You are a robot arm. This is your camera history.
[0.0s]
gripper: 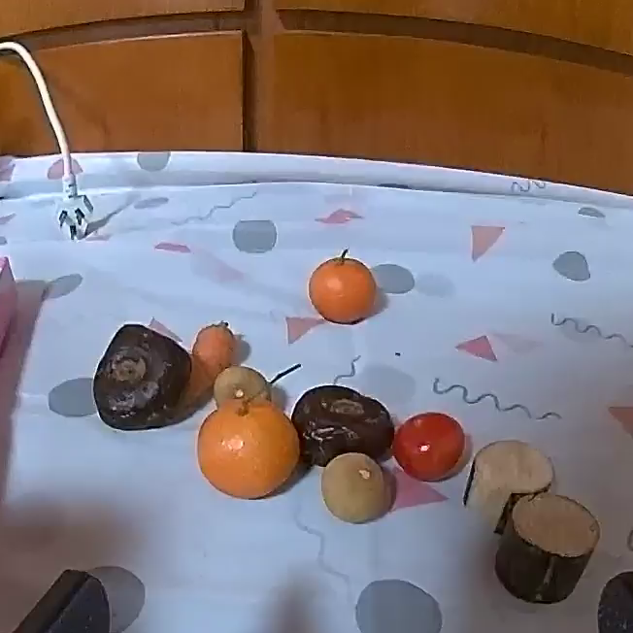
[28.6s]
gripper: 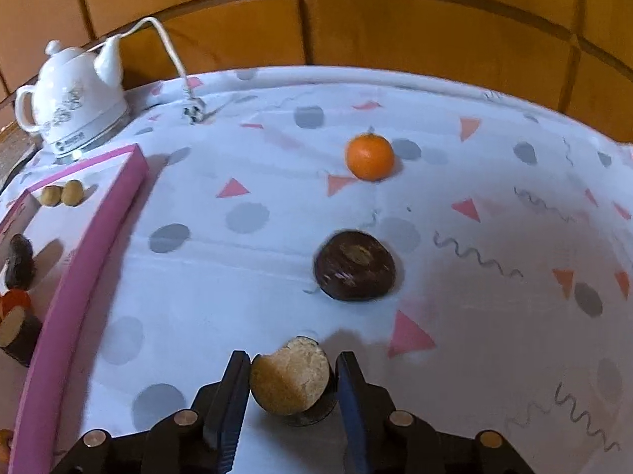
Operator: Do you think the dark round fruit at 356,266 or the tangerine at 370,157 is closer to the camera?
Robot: The dark round fruit
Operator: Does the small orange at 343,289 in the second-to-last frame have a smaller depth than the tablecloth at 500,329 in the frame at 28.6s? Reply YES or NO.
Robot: NO
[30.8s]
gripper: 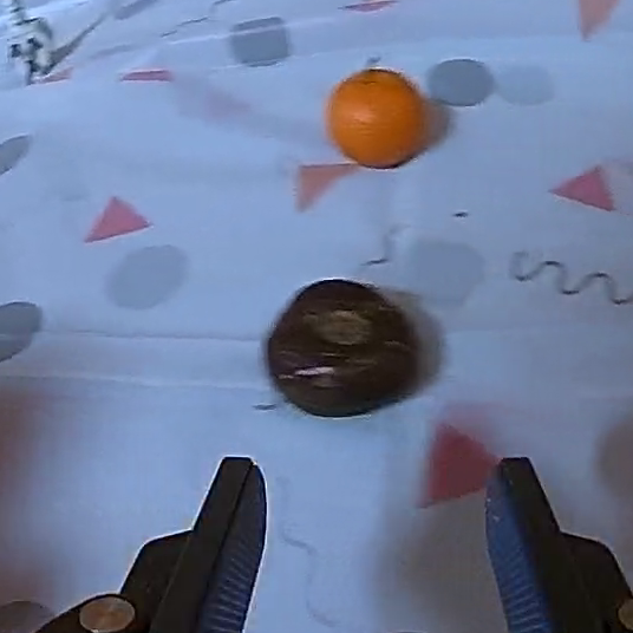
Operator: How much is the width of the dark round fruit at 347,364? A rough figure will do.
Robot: 44 millimetres
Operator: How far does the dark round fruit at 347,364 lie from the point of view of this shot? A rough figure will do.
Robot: 195 millimetres
